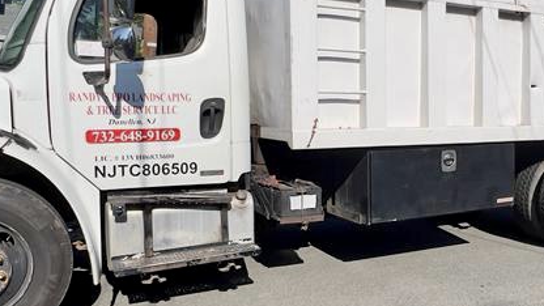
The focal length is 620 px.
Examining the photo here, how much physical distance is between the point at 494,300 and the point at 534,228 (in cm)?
188

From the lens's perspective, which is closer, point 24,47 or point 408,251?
point 24,47

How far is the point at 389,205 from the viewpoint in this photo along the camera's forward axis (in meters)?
5.01

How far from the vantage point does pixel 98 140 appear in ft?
13.9

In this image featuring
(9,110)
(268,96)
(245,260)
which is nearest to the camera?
(9,110)

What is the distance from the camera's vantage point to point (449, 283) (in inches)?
200

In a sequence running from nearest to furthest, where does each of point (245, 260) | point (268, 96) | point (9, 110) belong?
1. point (9, 110)
2. point (268, 96)
3. point (245, 260)

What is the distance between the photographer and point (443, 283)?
5.07m

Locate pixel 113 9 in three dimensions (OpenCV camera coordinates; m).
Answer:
(-0.94, -0.87, 3.96)

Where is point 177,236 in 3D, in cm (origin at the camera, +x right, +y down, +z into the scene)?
(-63, 58, 443)

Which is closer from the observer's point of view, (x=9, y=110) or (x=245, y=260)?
(x=9, y=110)

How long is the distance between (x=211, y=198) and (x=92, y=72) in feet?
3.73

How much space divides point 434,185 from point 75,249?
2938 millimetres

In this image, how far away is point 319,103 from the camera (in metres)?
4.71

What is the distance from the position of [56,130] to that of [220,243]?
1.32 m

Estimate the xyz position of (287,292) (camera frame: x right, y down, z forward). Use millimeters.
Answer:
(141, 1118, 4979)

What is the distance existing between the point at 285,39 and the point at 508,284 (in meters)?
2.73

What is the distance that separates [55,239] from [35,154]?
21.8 inches

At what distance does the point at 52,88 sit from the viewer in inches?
164

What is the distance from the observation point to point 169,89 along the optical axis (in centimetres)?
436

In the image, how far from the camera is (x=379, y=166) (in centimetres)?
494

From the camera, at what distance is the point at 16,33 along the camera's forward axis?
459 centimetres
